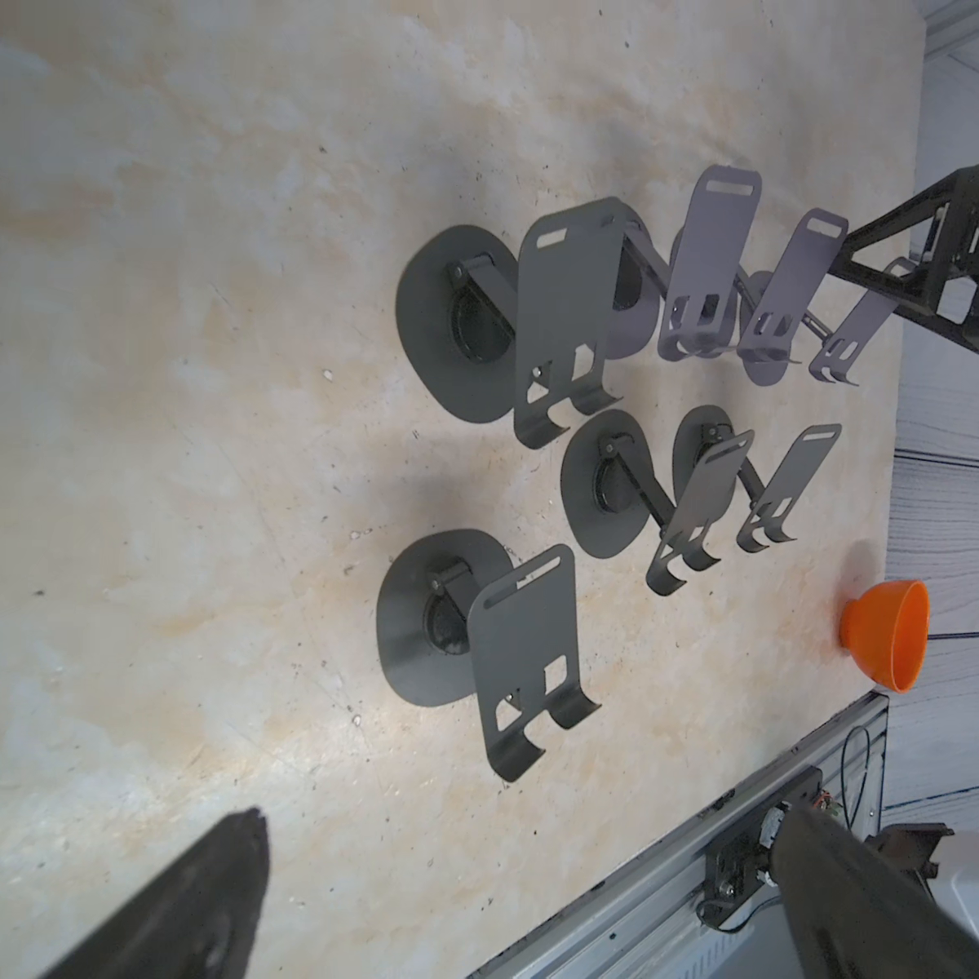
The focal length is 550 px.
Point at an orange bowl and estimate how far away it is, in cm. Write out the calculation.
Location: (885, 620)
Endpoints: (839, 627), (926, 638)
Apparent size = sqrt((926 - 839)**2 + (638 - 627)**2) = 88 px
Actual size ~ 9.3 cm
Depth = focal length * actual size / apparent size = 550 * 9.3 / 88 = 58.1 cm
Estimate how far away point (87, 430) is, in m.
0.18
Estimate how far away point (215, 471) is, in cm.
20.2
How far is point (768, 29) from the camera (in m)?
0.40
